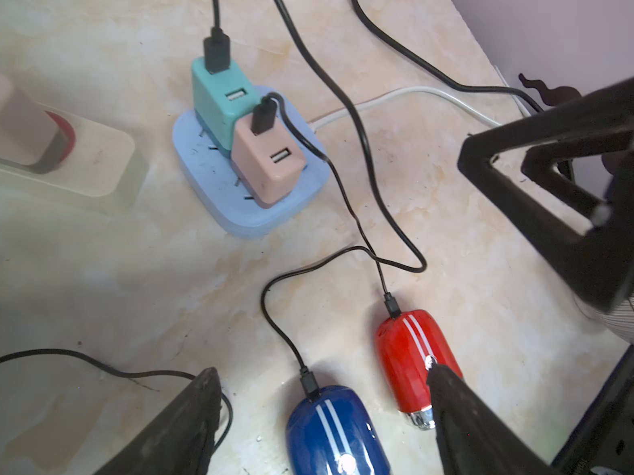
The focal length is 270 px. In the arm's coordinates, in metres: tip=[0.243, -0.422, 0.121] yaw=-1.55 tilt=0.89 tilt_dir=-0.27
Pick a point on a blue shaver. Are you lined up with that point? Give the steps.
Blue shaver: at (321, 439)
Spot straight below the gripper: (270, 366)
Gap right in the picture ≈ 0.026 m
Gap up in the picture ≈ -0.036 m
Picture right, in the arm's axes = (cos(yaw), sin(yaw)) = (cos(-1.55), sin(-1.55)) = (0.021, -1.000)
Picture up, in the arm's axes = (-sin(yaw), cos(yaw)) = (1.000, 0.021)
Move = gap right * picture right + gap up * picture up = 0.026 * (0.021, -1.000) + (-0.036) * (1.000, 0.021) = (-0.035, -0.027) m
Goal = tip + move = (0.243, -0.422) + (-0.035, -0.027) = (0.208, -0.449) m
Distance to move = sqrt((-0.035)^2 + (-0.027)^2) = 0.044 m
Lined up (within 0.02 m)? 0.044 >= 0.02, so no
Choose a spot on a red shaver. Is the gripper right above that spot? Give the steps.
Red shaver: at (413, 356)
Spot straight below the gripper: (270, 366)
Gap right in the picture ≈ 0.094 m
Gap up in the picture ≈ 0.005 m
Picture right, in the arm's axes = (cos(yaw), sin(yaw)) = (cos(-1.55), sin(-1.55)) = (0.021, -1.000)
Picture up, in the arm's axes = (-sin(yaw), cos(yaw)) = (1.000, 0.021)
Move = gap right * picture right + gap up * picture up = 0.094 * (0.021, -1.000) + 0.005 * (1.000, 0.021) = (0.007, -0.094) m
Goal = tip + move = (0.243, -0.422) + (0.007, -0.094) = (0.250, -0.516) m
Distance to move = sqrt(0.007^2 + (-0.094)^2) = 0.094 m
Lined up (within 0.02 m)? 0.094 >= 0.02, so no
